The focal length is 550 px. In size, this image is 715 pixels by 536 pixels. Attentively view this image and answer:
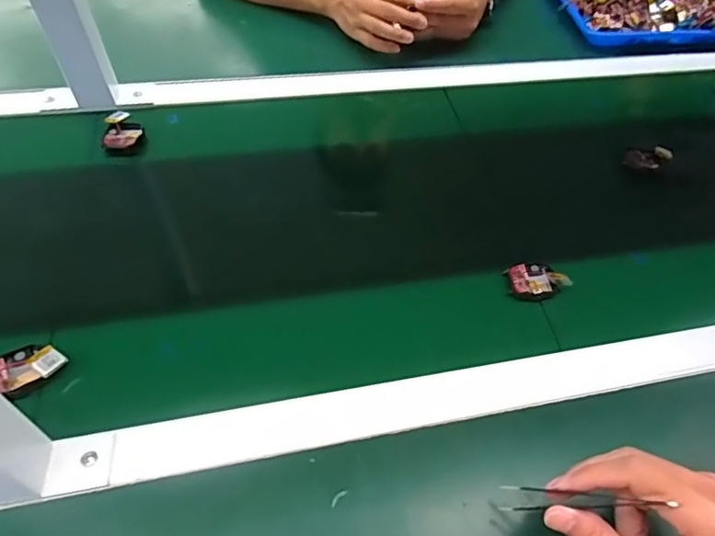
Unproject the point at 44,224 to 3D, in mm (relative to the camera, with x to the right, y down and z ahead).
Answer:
(-412, -59, 790)

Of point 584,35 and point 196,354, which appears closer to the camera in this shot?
point 196,354

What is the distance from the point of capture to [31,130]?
2.117ft

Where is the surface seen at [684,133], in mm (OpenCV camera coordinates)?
(804, -331, 1262)

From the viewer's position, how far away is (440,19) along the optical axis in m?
0.721

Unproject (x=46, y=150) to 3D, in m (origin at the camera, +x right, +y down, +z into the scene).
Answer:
(-0.324, -0.125, 0.624)

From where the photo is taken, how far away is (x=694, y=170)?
1296 millimetres

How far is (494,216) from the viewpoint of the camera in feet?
2.763

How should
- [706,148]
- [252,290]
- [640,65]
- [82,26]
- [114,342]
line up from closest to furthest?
[114,342] → [82,26] → [640,65] → [252,290] → [706,148]

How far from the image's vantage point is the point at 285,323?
19.08 inches

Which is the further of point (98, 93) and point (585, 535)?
point (98, 93)

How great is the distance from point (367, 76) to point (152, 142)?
270 mm

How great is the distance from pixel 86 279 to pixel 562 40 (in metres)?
0.792

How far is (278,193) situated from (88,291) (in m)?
0.321

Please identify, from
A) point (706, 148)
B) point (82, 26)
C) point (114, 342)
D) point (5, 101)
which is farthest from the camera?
point (706, 148)

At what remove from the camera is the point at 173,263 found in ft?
3.038

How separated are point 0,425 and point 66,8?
41.9cm

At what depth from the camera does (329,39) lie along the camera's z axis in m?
0.815

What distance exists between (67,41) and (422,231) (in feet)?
1.877

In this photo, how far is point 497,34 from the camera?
78.8 centimetres

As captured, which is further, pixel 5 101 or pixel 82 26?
pixel 5 101

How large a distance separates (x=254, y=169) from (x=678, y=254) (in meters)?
0.659

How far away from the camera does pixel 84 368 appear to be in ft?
1.519
